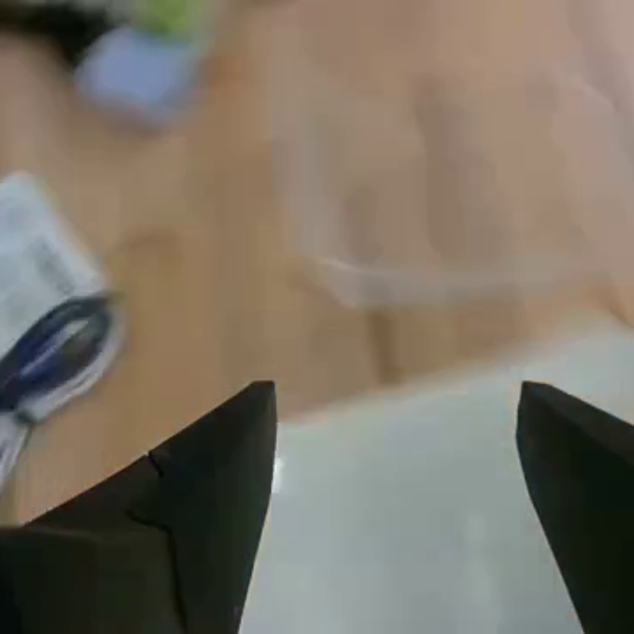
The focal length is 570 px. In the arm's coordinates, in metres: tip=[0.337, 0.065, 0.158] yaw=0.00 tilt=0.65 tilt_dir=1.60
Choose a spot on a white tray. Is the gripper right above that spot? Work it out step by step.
White tray: at (462, 513)
Spot straight below the gripper: (385, 458)
Gap right in the picture: about 0.035 m
Gap up in the picture: about -0.024 m
Picture right, in the arm's axes = (cos(yaw), sin(yaw)) = (cos(0.00), sin(0.00)) = (1.000, 0.000)
Picture up, in the arm's axes = (-sin(yaw), cos(yaw)) = (0.000, 1.000)
Move = gap right * picture right + gap up * picture up = 0.035 * (1.000, 0.000) + (-0.024) * (0.000, 1.000) = (0.035, -0.024) m
Goal = tip + move = (0.337, 0.065) + (0.035, -0.024) = (0.372, 0.041) m
Length of the move = sqrt(0.035^2 + (-0.024)^2) = 0.042 m
Lined up (within 0.02 m)? 0.042 >= 0.02, so no
